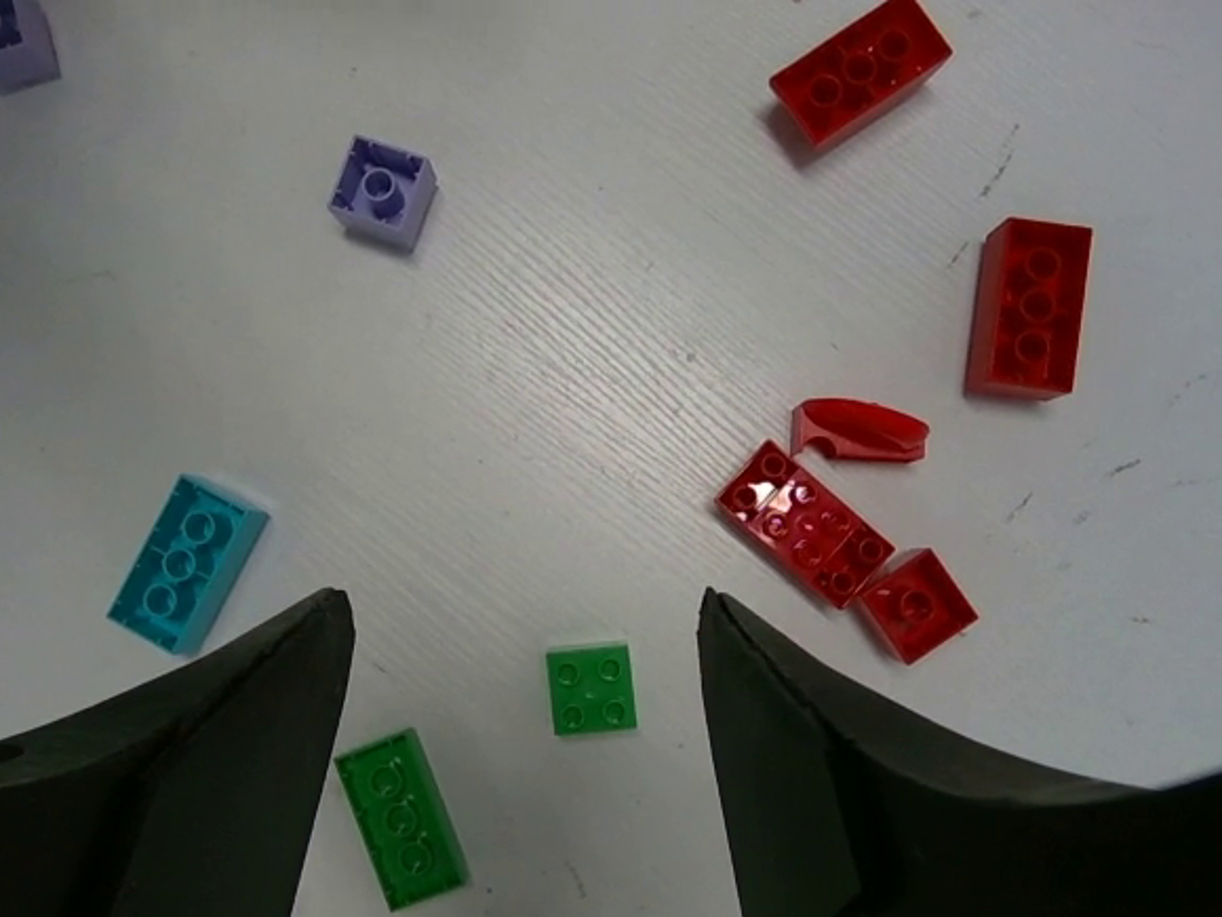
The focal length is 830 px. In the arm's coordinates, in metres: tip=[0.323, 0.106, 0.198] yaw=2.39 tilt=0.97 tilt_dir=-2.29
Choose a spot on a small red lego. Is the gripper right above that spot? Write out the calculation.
Small red lego: pixel (1033, 264)
Where the gripper would land: (561, 599)
Gap right in the image ≈ 0.178 m
Gap up in the image ≈ 0.128 m
Image right, in the arm's axes = (cos(yaw), sin(yaw)) = (cos(2.39), sin(2.39)) = (-0.731, 0.683)
Image up, in the arm's axes = (-sin(yaw), cos(yaw)) = (-0.683, -0.731)
Move = gap right × image right + gap up × image up = 0.178 × (-0.731, 0.683) + 0.128 × (-0.683, -0.731) = (-0.218, 0.028) m
New position = tip + move = (0.323, 0.106) + (-0.218, 0.028) = (0.105, 0.134) m
Length of the move = √((-0.218)² + 0.028²) = 0.220 m
Lined up (within 0.02 m)? 0.220 ≥ 0.02, so no
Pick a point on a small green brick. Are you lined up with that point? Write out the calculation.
Small green brick: pixel (401, 816)
Where the gripper would land: (561, 599)
Gap right in the image ≈ -0.062 m
Gap up in the image ≈ -0.086 m
Image right, in the arm's axes = (cos(yaw), sin(yaw)) = (cos(2.39), sin(2.39)) = (-0.731, 0.683)
Image up, in the arm's axes = (-sin(yaw), cos(yaw)) = (-0.683, -0.731)
Move = gap right × image right + gap up × image up = -0.062 × (-0.731, 0.683) + (-0.086) × (-0.683, -0.731) = (0.104, 0.021) m
New position = tip + move = (0.323, 0.106) + (0.104, 0.021) = (0.427, 0.127) m
Length of the move = √(0.104² + 0.021²) = 0.106 m
Lined up (within 0.02 m)? 0.106 ≥ 0.02, so no
